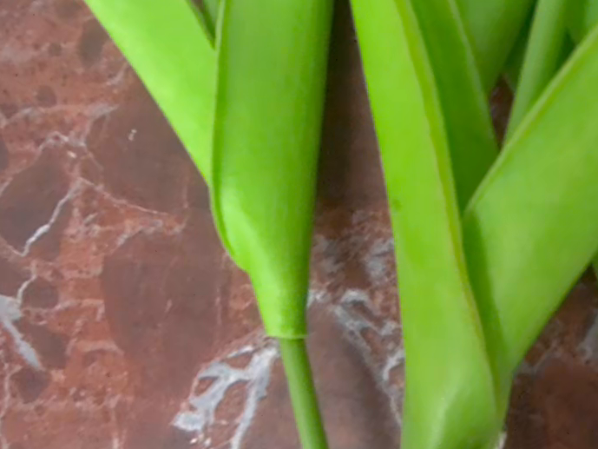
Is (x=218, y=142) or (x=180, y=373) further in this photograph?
(x=180, y=373)

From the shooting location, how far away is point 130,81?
0.150 meters

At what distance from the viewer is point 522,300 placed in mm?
75

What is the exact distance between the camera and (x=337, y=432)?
0.416 feet

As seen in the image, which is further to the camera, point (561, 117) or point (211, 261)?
point (211, 261)

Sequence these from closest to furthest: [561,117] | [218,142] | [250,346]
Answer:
[561,117], [218,142], [250,346]

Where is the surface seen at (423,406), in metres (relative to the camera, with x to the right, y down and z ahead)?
(0.018, 0.025, 0.084)

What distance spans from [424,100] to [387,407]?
66 millimetres

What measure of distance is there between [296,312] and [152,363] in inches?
1.95

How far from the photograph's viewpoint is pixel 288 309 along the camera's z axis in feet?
0.369

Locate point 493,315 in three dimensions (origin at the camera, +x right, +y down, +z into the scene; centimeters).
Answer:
(2.7, 1.2, 7.7)

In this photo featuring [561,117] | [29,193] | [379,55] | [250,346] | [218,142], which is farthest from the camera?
[29,193]

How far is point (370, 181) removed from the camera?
0.404ft

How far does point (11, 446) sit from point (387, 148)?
5.04 inches

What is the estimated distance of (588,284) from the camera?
4.05 inches

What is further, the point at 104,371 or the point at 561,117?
the point at 104,371

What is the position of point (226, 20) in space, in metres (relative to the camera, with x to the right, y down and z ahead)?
(-0.012, -0.035, 0.116)

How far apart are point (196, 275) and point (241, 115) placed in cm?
4.3

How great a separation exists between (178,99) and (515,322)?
0.242 ft

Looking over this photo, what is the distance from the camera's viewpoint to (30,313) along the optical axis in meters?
0.163

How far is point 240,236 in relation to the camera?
0.373 feet

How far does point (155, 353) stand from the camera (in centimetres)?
14.7
